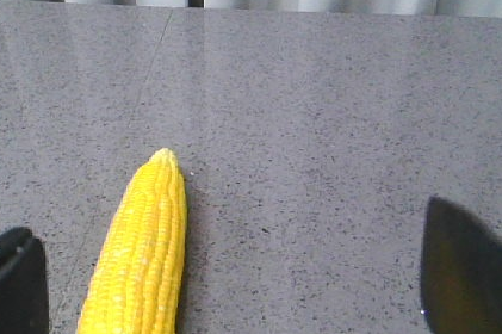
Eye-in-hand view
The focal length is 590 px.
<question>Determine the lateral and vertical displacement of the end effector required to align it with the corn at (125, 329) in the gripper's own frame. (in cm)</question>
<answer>Adjust 5.4 cm to the left and 13.7 cm down.</answer>
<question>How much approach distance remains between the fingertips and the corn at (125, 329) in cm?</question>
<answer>The corn at (125, 329): 13.7 cm.</answer>
